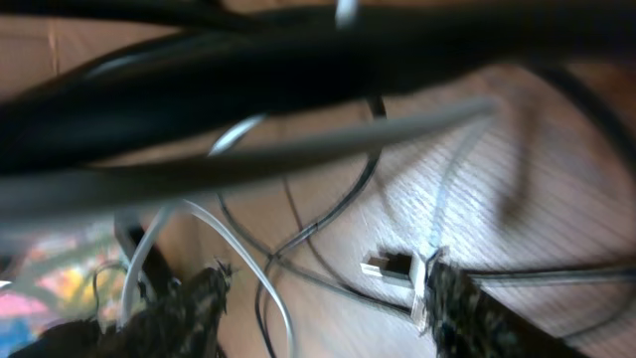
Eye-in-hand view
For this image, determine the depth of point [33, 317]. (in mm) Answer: Roughly 990 mm.
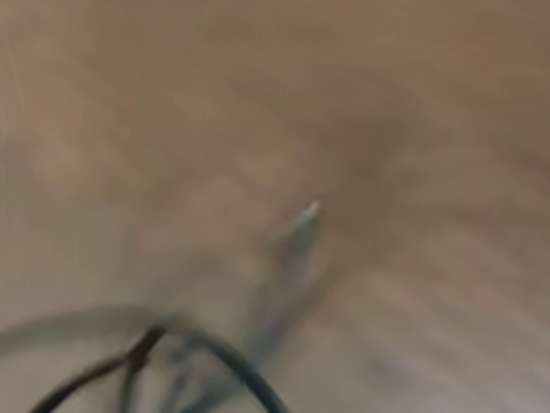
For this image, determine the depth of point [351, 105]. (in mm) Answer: Roughly 342 mm.
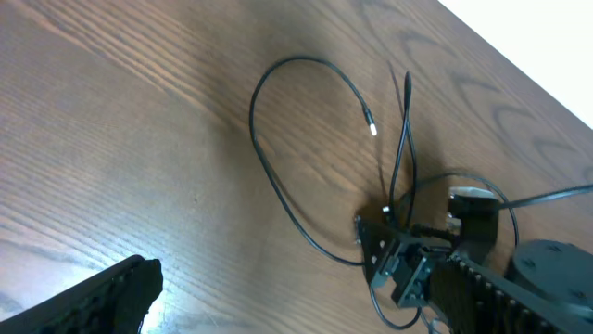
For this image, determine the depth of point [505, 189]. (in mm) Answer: Roughly 482 mm.
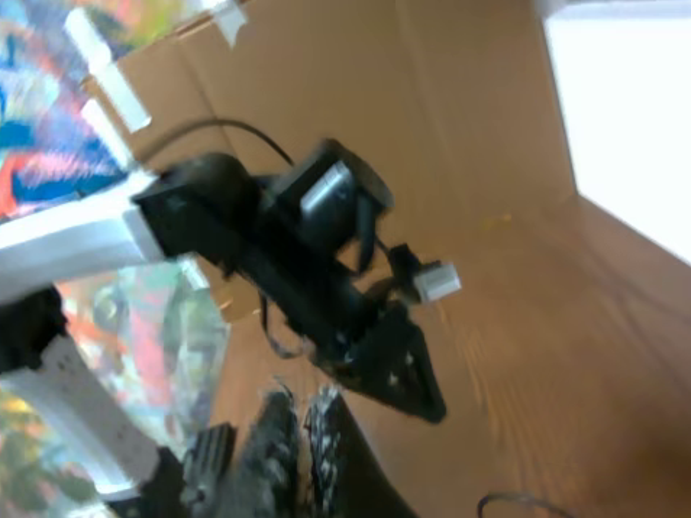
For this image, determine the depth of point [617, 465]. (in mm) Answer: Roughly 523 mm.
